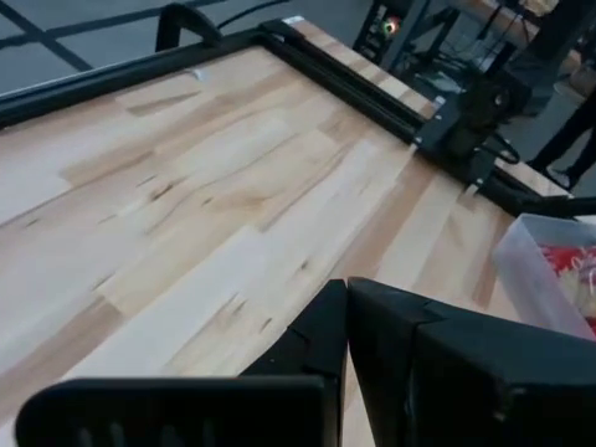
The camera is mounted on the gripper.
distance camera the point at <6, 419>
approx. 25.1 centimetres

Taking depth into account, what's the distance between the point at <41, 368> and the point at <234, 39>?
approx. 57.8 centimetres

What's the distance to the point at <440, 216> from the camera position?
approx. 56.8 centimetres

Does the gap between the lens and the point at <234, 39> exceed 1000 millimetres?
no

